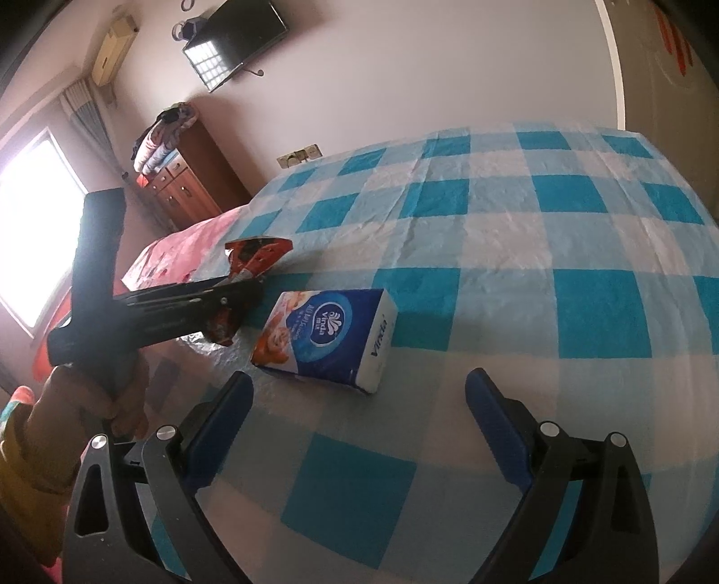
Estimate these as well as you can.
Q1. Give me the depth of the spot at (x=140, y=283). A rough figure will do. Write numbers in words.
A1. eight hundred fifty-four millimetres

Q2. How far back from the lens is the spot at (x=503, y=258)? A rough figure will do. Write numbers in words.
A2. one hundred fifty millimetres

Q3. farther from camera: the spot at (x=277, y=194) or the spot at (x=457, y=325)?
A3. the spot at (x=277, y=194)

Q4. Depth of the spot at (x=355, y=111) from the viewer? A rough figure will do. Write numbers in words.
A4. one thousand one hundred eighty-three millimetres

